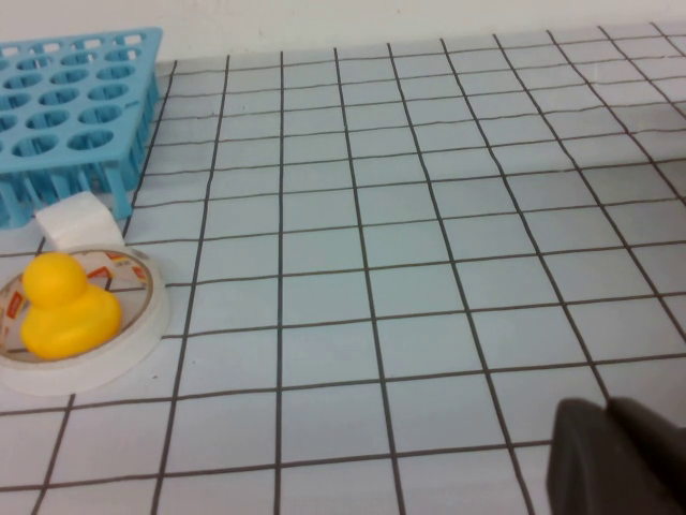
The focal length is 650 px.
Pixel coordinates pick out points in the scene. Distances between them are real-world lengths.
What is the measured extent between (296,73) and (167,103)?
10.7 centimetres

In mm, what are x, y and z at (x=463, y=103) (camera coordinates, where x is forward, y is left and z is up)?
(483, -96, 120)

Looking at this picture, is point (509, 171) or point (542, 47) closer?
point (509, 171)

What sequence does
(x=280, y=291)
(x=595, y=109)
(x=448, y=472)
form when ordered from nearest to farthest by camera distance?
(x=448, y=472)
(x=280, y=291)
(x=595, y=109)

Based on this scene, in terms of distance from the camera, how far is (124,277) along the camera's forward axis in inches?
13.70

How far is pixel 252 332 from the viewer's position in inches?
12.57

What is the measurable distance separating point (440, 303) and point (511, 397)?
64 millimetres

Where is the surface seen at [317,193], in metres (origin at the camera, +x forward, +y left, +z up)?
(0.405, 0.010, 0.045)

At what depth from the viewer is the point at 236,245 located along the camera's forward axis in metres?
0.370

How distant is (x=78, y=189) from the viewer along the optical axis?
38.5 cm

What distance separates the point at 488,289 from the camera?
1.102 ft

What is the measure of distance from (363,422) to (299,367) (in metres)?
0.042

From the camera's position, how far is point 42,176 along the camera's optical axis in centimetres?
37.4

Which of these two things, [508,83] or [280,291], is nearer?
[280,291]

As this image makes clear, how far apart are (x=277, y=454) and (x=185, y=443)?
39 millimetres

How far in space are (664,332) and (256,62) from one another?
382 millimetres

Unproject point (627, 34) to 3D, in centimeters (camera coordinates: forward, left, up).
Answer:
(55.9, -25.2, 19.7)

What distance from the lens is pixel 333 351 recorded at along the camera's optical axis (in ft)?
1.010

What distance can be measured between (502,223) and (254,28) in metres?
0.299

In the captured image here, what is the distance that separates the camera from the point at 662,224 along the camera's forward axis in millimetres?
369

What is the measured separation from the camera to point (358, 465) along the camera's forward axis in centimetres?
26.3

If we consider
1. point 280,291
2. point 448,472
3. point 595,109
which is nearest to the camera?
point 448,472

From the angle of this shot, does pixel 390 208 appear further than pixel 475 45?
No
